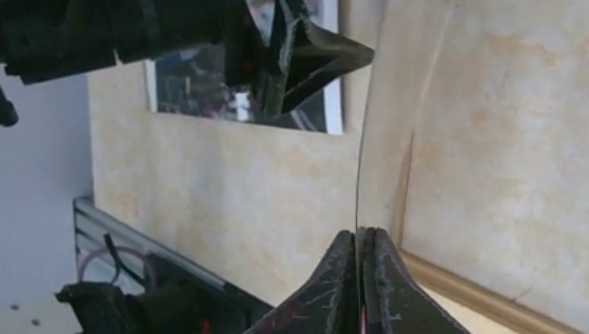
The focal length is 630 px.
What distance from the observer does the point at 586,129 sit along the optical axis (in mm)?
335

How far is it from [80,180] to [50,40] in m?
0.63

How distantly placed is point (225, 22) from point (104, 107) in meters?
0.51

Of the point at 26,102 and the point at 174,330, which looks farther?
the point at 26,102

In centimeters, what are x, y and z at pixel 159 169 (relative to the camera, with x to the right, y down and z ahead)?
(-14.7, 0.3, 72.7)

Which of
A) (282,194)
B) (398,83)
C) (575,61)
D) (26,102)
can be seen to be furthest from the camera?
(26,102)

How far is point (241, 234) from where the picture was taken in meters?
0.62

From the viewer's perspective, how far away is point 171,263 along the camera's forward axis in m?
0.73

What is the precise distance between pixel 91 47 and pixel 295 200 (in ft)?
0.83

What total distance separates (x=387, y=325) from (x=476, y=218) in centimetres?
33.4

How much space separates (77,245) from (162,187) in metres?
0.28

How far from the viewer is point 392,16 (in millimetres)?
432

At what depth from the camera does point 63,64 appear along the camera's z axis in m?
0.34

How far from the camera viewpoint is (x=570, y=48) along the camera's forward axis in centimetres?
33.5

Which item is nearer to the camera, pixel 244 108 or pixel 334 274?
pixel 334 274

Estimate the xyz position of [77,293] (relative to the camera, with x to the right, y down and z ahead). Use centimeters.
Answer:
(-19.4, 11.5, 60.5)

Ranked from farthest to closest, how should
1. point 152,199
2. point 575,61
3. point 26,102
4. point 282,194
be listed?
point 26,102 → point 152,199 → point 282,194 → point 575,61

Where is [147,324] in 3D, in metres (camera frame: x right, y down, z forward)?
(-0.140, 0.153, 0.642)

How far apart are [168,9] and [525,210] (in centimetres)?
23.7

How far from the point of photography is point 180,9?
13.35 inches

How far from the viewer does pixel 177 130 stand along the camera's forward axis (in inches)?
26.92

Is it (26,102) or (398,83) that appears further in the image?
(26,102)

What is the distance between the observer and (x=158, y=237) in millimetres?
752
